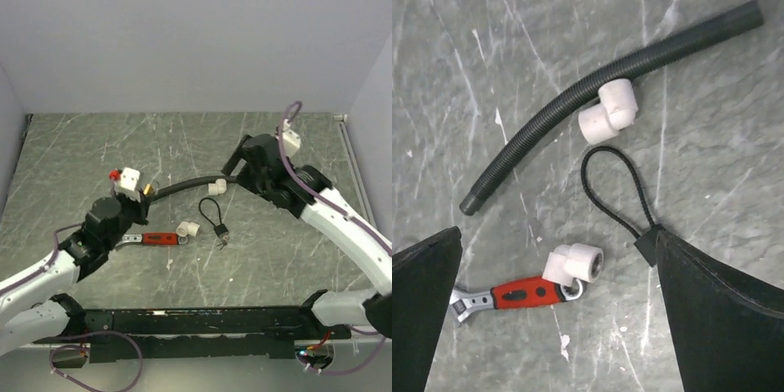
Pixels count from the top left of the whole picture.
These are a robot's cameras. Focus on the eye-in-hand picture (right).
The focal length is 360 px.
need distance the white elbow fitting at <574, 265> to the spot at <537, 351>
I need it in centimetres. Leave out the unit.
15.4
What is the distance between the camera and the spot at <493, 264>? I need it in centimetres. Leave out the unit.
46.9
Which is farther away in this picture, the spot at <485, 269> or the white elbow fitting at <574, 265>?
spot at <485, 269>
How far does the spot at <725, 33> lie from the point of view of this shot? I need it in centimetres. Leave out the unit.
31.8
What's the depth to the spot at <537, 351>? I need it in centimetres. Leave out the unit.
44.9
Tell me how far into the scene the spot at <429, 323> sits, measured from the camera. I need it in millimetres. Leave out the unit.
116
